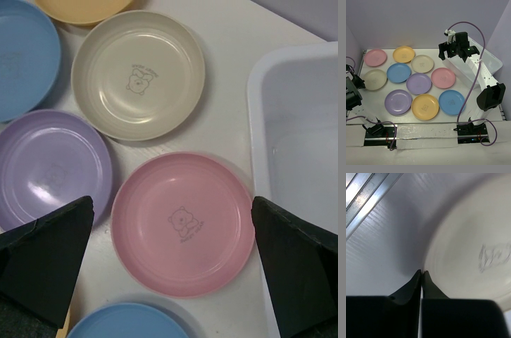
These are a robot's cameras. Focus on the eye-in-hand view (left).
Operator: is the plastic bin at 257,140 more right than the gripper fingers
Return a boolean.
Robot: true
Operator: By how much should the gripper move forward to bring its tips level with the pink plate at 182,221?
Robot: about 11.5 cm
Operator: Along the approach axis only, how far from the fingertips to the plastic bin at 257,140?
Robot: about 10.6 cm
